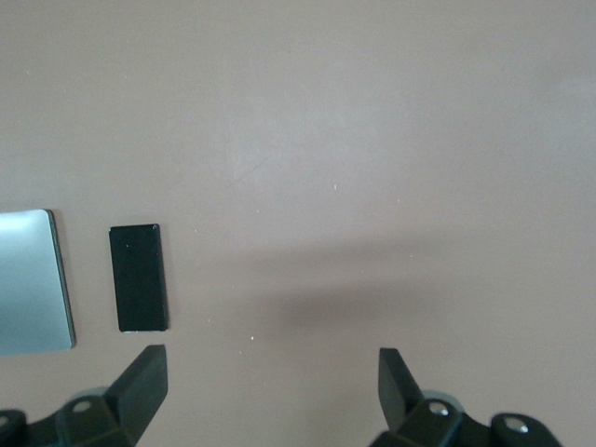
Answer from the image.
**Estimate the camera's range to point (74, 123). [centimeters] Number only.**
50.8

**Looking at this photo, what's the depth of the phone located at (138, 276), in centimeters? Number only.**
51.9

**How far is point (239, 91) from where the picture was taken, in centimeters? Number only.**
49.6

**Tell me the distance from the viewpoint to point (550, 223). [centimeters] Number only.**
49.7

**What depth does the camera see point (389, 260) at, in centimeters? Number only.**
51.2

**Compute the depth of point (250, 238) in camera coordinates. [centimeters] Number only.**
51.6

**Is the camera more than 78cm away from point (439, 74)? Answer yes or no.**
no

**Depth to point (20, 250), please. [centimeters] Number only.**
52.0

